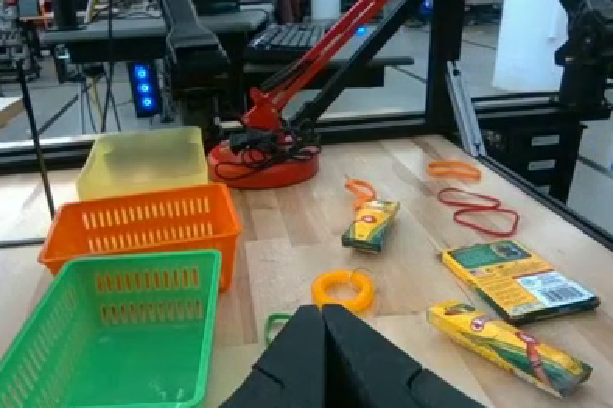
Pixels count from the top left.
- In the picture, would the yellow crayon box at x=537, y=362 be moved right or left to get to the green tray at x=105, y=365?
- Left
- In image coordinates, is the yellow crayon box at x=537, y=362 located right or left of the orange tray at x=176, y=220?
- Right
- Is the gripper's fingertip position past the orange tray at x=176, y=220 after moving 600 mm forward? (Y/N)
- Y
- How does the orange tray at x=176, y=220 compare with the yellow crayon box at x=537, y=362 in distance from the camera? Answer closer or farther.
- Farther
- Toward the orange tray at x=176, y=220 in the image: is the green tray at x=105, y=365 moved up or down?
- Up
